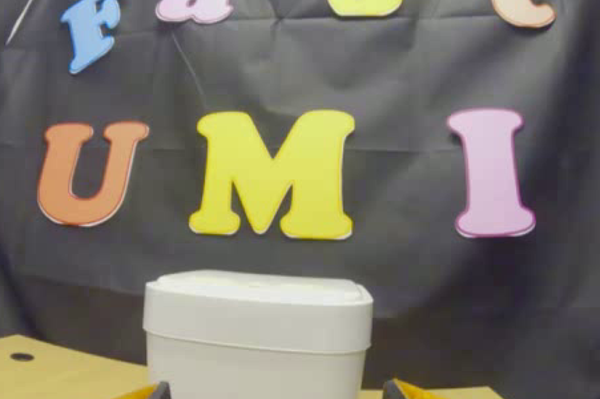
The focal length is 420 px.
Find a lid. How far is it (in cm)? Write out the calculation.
Position in the image: (296, 314)
Edges: (145, 303), (371, 319)
Size in pixels = √((371 - 145)² + (319 - 303)²) = 227 px
True size ≈ 19.2 cm
Distance from the camera = focal length · true size / size in pixels = 420 · 19.2 / 227 = 35.5 cm
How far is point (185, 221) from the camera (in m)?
0.94
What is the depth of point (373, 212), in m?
0.86
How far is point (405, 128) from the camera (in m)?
0.88
